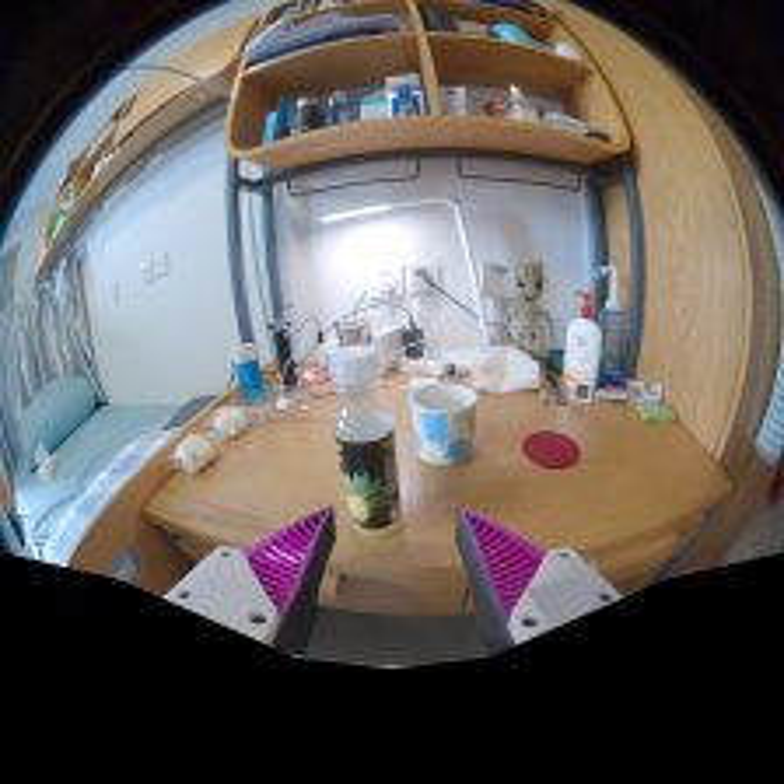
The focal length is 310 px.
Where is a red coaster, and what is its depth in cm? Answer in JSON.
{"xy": [547, 449], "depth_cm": 40.6}
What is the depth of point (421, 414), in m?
0.36
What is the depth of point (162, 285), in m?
0.82
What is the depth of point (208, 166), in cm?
64.6
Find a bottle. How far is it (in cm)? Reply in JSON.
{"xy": [362, 425], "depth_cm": 23.1}
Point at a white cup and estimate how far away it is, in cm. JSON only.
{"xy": [442, 414], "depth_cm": 35.2}
